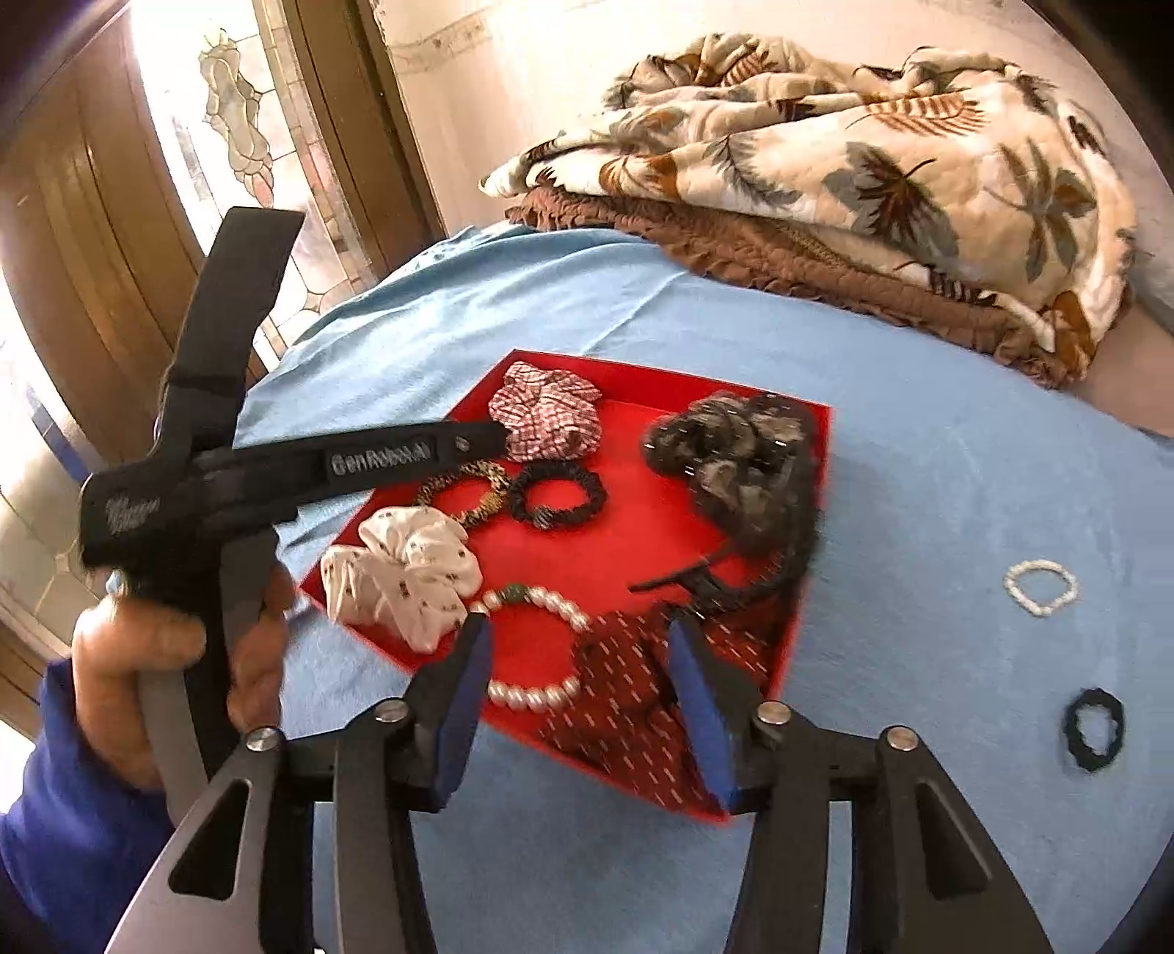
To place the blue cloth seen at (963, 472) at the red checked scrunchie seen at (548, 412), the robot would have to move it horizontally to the left in the image.
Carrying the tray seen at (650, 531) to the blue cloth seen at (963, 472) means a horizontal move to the right in the frame.
